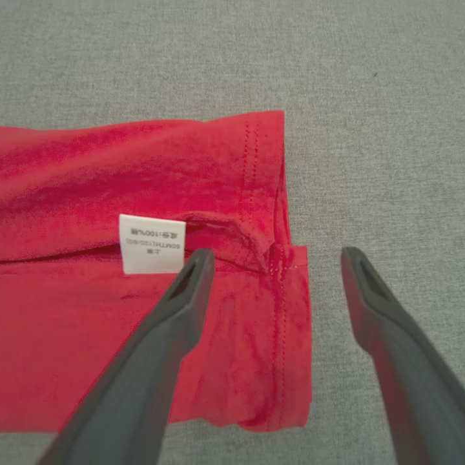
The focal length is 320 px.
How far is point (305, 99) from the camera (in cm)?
19.6
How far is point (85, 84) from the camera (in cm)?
18.6
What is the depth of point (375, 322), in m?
0.08
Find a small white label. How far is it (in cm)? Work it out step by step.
Location: (151, 236)
Endpoints: (120, 244), (184, 244)
Apparent size = 184 − 120 = 64 px
Physical size ≈ 2.6 cm
Distance from the camera = focal length × physical size ÷ apparent size = 320 × 2.6 ÷ 64 = 13.0 cm
